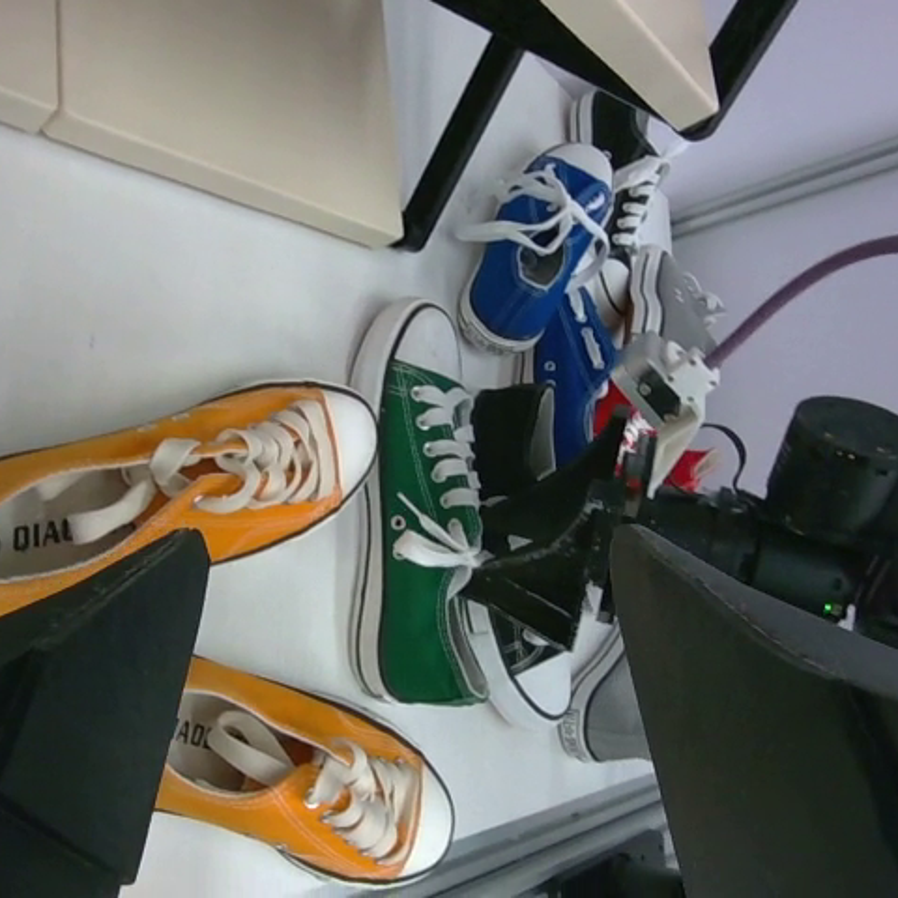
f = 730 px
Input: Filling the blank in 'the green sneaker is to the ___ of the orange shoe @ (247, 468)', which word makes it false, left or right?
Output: Left
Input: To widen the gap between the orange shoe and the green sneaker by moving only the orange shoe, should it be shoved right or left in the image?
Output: Left
